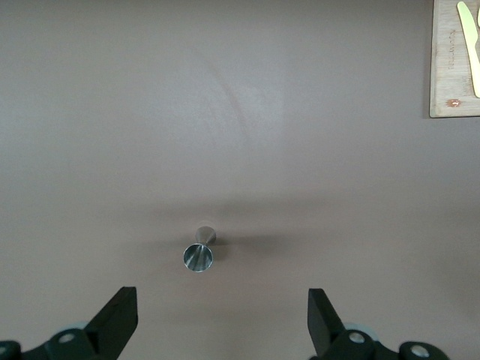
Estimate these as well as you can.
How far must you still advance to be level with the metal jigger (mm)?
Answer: 307
